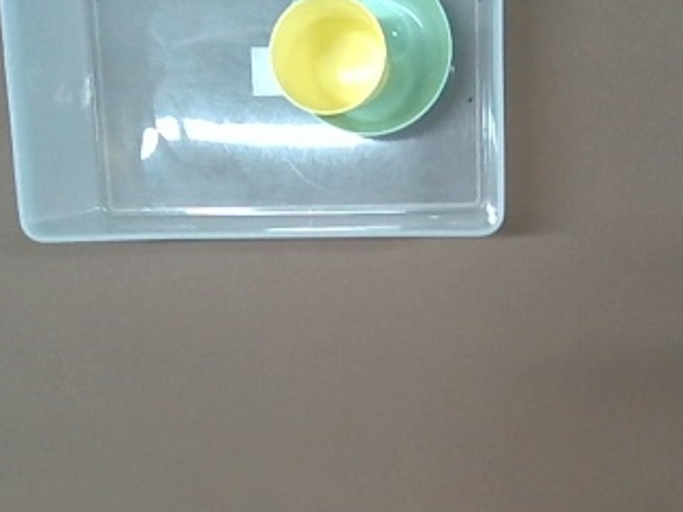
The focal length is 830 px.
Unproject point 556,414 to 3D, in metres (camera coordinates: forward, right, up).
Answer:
(0.633, 0.170, -0.126)

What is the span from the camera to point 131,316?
682 millimetres

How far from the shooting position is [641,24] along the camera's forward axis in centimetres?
59.3

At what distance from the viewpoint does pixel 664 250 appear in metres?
0.606

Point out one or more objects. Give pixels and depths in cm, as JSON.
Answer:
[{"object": "cup", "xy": [329, 56], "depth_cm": 56.1}]

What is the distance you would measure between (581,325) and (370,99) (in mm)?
241

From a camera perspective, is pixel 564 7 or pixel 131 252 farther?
pixel 131 252

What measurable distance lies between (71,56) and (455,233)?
31.4cm

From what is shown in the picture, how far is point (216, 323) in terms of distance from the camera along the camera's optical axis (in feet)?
2.201

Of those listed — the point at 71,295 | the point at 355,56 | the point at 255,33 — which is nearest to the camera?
the point at 355,56

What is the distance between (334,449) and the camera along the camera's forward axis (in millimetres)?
666

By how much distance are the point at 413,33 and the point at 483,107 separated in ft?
0.251

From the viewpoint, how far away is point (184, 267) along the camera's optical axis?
0.671 metres

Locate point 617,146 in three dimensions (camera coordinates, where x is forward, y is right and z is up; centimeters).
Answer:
(60.5, 20.8, 8.3)

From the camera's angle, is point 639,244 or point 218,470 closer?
point 639,244

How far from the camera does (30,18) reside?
0.597 meters

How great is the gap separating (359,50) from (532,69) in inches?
5.59

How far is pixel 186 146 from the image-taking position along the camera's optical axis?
0.661 metres
